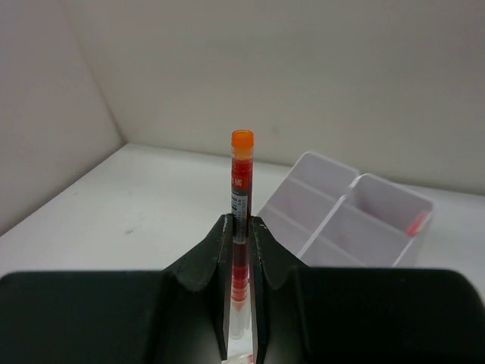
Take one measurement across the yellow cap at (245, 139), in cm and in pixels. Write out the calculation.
Physical span ≈ 1.0 cm
Endpoints: (231, 139), (253, 139)
Span in pixels = 253 - 231 = 22 px
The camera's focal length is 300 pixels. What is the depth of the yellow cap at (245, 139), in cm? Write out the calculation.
Depth = focal length × physical span / span in pixels = 300 × 1.0 / 22 = 13.6 cm
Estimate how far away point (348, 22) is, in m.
0.455
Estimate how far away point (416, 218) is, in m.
0.353
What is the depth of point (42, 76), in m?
0.682
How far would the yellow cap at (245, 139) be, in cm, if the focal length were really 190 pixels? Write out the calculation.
Depth = focal length × physical span / span in pixels = 190 × 1.0 / 22 = 8.6 cm
